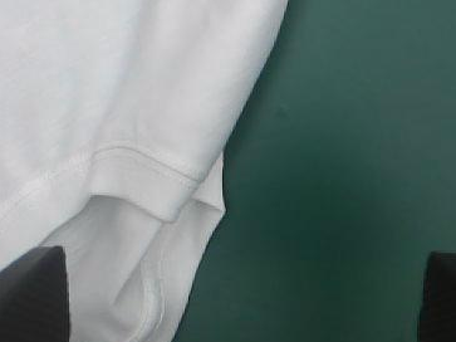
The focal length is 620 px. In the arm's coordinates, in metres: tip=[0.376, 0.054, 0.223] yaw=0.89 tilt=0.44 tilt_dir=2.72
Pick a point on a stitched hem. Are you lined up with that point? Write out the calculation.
Stitched hem: pixel (140, 166)
Going straight down, the gripper lands at: (279, 227)
Offset right in the picture ≈ -0.060 m
Offset up in the picture ≈ 0.025 m
Picture right, in the arm's axes = (cos(yaw), sin(yaw)) = (cos(0.89), sin(0.89)) = (0.629, 0.777)
Picture up, in the arm's axes = (-sin(yaw), cos(yaw)) = (-0.777, 0.629)
Move = offset right × picture right + offset up × picture up = -0.060 × (0.629, 0.777) + 0.025 × (-0.777, 0.629) = (-0.057, -0.031) m
Target = tip + move = (0.376, 0.054) + (-0.057, -0.031) = (0.319, 0.023) m
Distance to move = √((-0.057)² + (-0.031)²) = 0.065 m
Lined up (within 0.02 m)? 0.065 ≥ 0.02, so no
